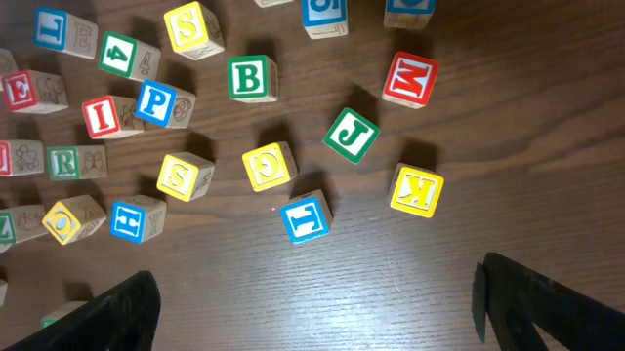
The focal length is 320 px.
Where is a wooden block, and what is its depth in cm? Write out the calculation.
Position in the image: (187, 171)
Edges: (161, 168), (209, 184)
Span in the image = √((209 - 161)² + (184 - 168)²) = 51 px
Actual span ≈ 4.0 cm
Distance = focal length · actual span / span in the image = 320 · 4.0 / 51 = 25.1 cm
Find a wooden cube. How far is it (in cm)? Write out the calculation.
Position in the image: (74, 218)
Edges: (57, 201), (90, 234)
Span in the image = √((90 - 57)² + (234 - 201)²) = 47 px
Actual span ≈ 4.1 cm
Distance = focal length · actual span / span in the image = 320 · 4.1 / 47 = 27.9 cm
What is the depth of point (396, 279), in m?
0.260
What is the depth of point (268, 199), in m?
0.270
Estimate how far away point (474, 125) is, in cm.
23.6
